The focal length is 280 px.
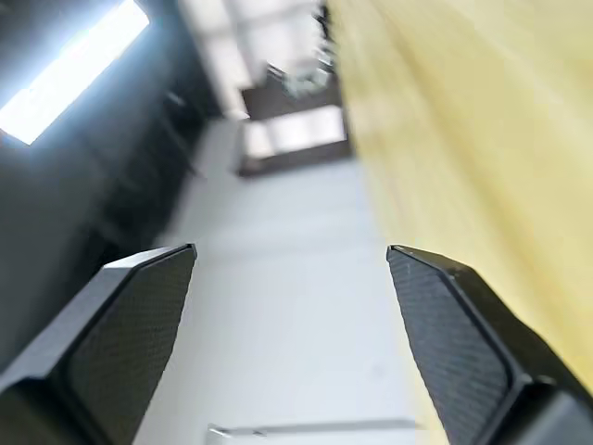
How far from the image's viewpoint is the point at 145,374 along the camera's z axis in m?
0.073

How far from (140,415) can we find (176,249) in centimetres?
4.4

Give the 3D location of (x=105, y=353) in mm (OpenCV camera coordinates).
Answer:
(-37, 22, 54)

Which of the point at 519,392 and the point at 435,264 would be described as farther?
the point at 435,264

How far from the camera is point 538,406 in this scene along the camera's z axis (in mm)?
47

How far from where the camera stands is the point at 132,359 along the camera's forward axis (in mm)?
67

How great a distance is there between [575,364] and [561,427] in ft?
0.442

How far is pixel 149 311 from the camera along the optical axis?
2.82 inches

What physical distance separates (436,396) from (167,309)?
0.078 metres

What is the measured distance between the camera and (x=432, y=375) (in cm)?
7.4

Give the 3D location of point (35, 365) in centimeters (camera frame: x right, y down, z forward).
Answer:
(-4.3, 2.1, 4.5)

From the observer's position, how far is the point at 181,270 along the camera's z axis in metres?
0.089

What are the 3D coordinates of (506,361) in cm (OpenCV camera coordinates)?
(3.6, 2.1, 4.8)

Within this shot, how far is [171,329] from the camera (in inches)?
3.28

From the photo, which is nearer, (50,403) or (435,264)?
(50,403)

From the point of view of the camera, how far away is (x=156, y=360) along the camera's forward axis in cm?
7.8

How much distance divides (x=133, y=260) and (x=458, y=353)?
0.267ft

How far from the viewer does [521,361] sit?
0.046 metres

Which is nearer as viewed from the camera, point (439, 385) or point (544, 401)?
point (544, 401)

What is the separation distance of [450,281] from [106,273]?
0.082 m

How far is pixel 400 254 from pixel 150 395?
0.084 m
